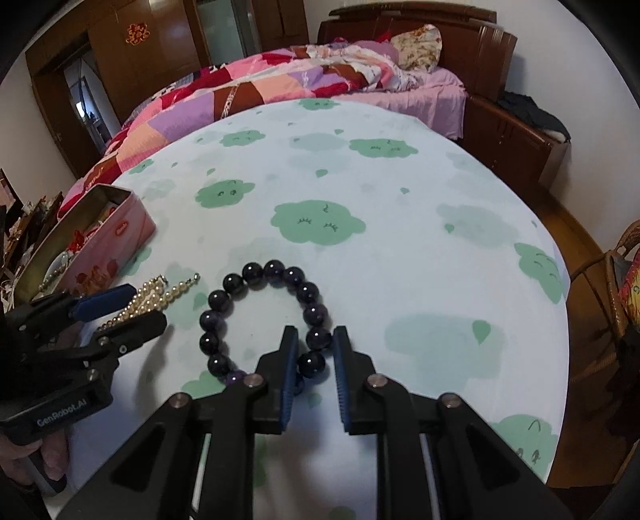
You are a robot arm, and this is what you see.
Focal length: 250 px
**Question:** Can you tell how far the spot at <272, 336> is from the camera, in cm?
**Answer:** 13.0 cm

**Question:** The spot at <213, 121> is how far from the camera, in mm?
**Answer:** 659 mm

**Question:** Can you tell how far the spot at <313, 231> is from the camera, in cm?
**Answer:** 17.0 cm

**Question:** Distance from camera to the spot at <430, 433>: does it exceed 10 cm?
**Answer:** nope

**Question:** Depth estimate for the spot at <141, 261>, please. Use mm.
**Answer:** 185 mm

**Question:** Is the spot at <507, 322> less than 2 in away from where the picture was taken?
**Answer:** nope

